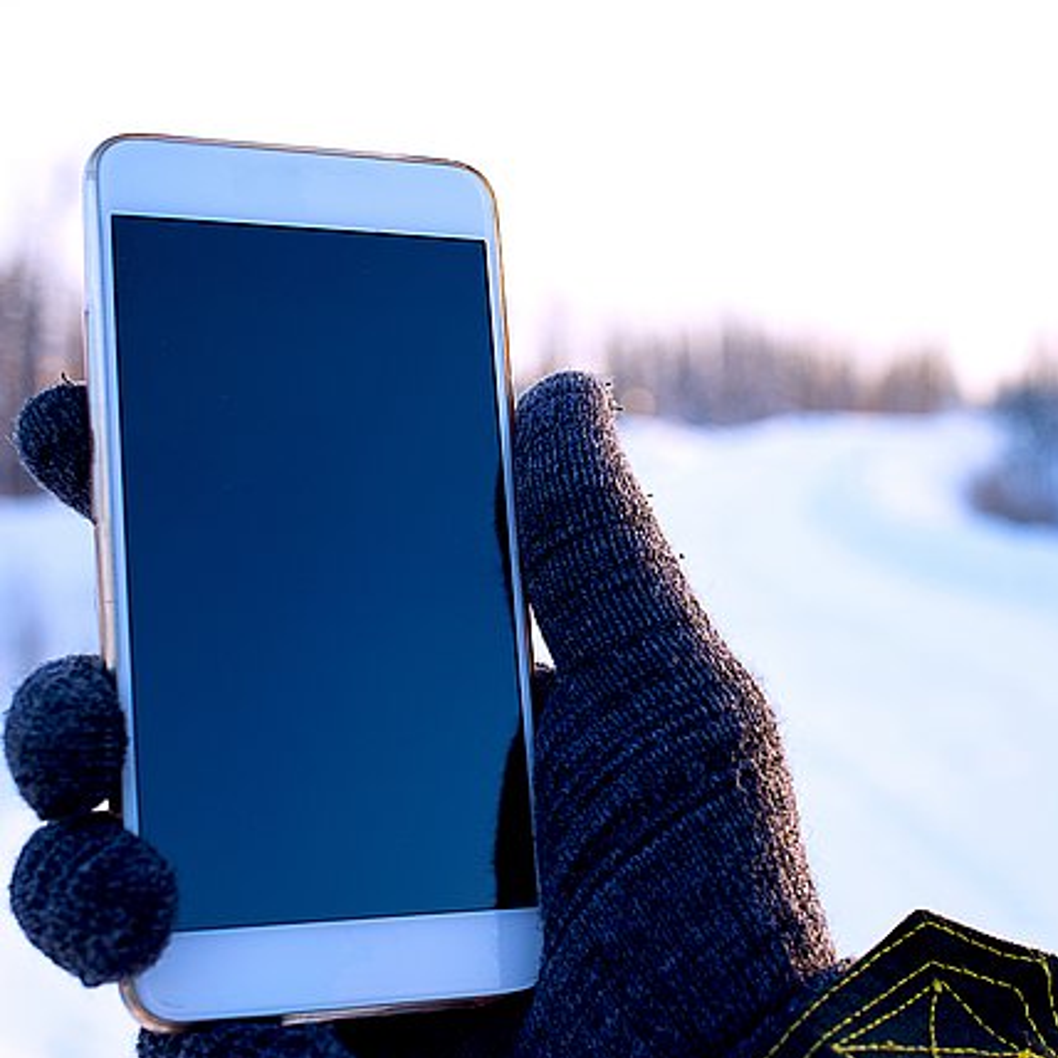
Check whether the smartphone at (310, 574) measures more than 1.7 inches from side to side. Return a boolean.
True
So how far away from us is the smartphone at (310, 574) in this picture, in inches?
14.1 inches.
